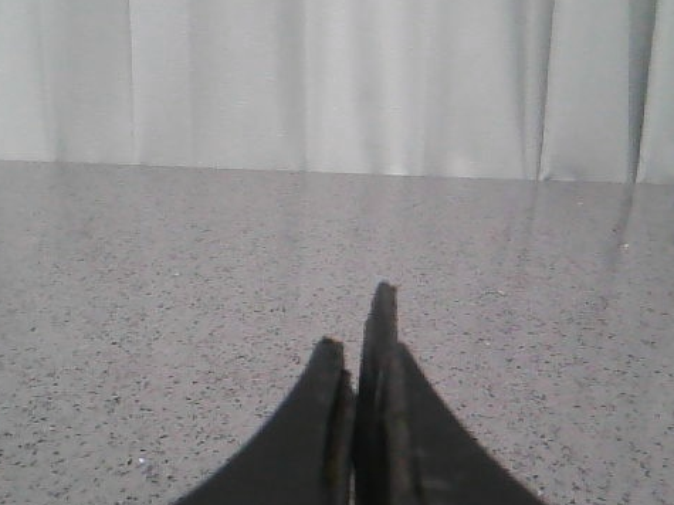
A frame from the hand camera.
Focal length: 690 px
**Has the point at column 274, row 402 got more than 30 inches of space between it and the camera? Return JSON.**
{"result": false}

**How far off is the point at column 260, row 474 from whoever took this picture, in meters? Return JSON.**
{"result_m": 0.077}

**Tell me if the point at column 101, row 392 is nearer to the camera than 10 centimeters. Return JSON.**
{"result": false}

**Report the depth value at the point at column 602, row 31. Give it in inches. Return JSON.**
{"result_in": 28.2}

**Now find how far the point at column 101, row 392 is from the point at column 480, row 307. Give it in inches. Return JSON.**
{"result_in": 8.7}

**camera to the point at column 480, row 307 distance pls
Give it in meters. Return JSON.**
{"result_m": 0.427}

